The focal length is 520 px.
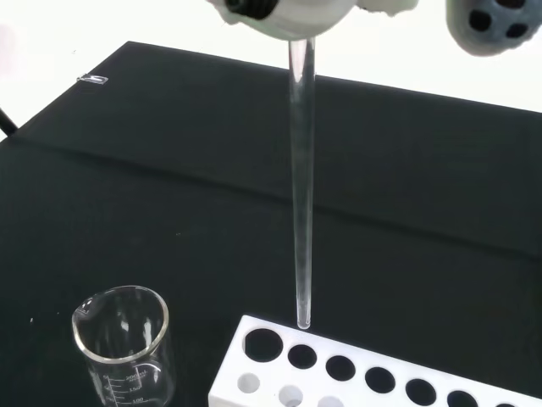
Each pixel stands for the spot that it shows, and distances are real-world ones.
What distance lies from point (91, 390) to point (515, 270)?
449 mm

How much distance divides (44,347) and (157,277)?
12.3 centimetres

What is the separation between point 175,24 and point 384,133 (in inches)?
18.58

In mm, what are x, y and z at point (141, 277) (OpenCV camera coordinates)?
(-139, 77, 545)

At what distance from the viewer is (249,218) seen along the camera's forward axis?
620 mm

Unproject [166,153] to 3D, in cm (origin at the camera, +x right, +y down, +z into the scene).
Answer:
(-14.7, -7.0, 71.2)

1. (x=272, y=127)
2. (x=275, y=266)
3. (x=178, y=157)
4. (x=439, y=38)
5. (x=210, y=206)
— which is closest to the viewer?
(x=275, y=266)

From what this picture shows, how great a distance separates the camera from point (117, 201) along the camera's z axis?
63.1 centimetres

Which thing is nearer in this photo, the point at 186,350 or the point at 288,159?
the point at 186,350

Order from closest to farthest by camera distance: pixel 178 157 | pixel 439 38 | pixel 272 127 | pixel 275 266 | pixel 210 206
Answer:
pixel 275 266 < pixel 210 206 < pixel 178 157 < pixel 272 127 < pixel 439 38

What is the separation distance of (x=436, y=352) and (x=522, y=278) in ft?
0.49

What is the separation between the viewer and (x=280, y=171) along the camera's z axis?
0.69m

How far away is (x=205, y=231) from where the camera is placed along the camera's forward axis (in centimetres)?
59.9

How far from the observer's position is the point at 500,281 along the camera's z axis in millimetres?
562

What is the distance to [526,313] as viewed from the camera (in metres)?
0.53

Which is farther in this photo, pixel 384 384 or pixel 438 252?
pixel 438 252

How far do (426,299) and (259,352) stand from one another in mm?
225

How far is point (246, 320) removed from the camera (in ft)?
1.33

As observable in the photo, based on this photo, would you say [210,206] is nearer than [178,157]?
Yes

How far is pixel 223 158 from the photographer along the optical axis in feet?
2.32

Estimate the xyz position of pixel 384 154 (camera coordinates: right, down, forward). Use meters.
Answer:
(0.157, -0.070, 0.730)

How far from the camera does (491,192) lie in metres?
0.68

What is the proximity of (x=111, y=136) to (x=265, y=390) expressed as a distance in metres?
0.49
